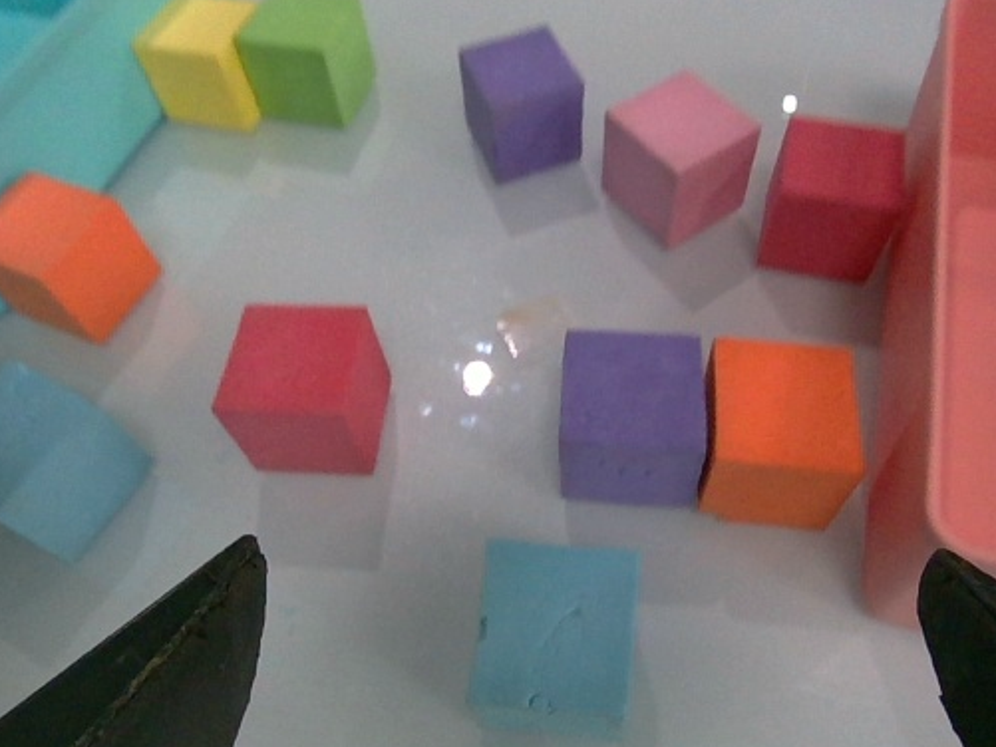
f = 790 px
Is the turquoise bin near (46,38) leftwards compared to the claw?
Yes.
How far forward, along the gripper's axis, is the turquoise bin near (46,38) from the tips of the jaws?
0.340 m.
